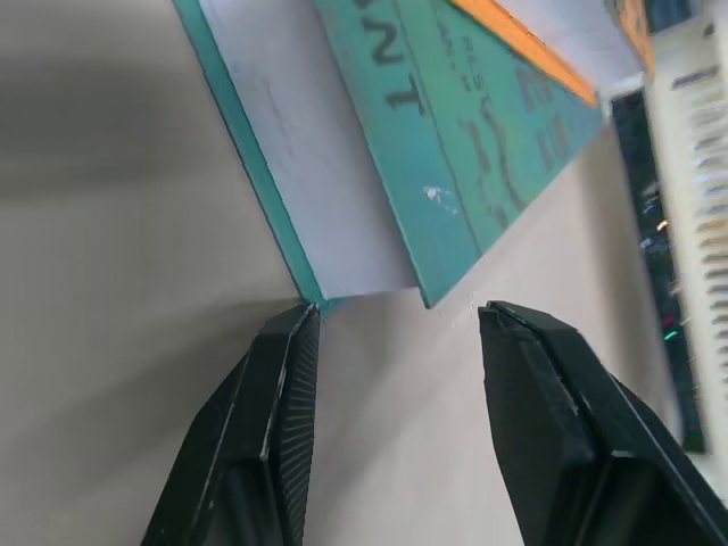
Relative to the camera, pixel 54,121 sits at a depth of 6.9 cm.
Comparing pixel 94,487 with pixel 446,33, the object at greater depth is pixel 446,33.
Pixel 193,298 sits 8.3 cm from the camera.
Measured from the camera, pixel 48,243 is 6.7 cm away.
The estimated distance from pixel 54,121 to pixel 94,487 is 5.7 cm.
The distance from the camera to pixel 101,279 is 7.2 cm.
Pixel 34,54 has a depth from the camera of 6.8 cm.
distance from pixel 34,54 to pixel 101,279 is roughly 3.6 cm
